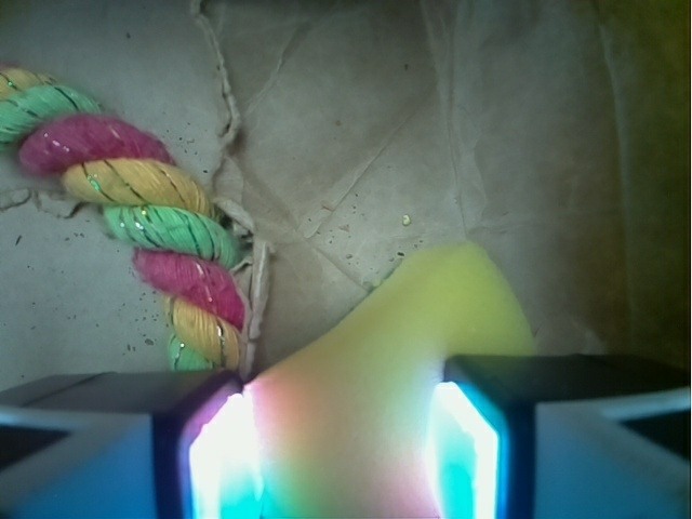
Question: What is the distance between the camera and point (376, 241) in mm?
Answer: around 80 millimeters

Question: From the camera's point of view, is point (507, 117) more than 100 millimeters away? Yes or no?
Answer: no

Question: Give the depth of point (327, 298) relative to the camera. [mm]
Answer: around 78 millimeters

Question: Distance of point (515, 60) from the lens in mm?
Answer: around 81 millimeters

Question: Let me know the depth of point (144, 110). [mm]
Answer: around 75 millimeters

